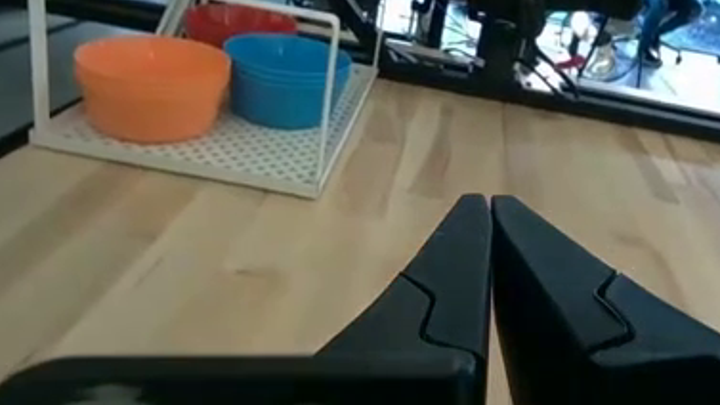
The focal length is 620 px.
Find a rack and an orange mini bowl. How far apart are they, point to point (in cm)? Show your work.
Rack: pixel (253, 155), depth ≈ 50.9 cm
Orange mini bowl: pixel (151, 79), depth ≈ 53.3 cm
Difference in the image plane ≈ 11.4 cm
Depth difference = 53.3 - 50.9 = 2.4 cm
Straight-line distance = √(difference in the image plane² + depth difference²) = √(11.4² + 2.4²) = 11.6 cm
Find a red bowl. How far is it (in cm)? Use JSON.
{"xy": [214, 21], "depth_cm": 67.8}
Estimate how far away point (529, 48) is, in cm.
76.9
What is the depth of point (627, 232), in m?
0.51
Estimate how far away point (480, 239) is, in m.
0.09
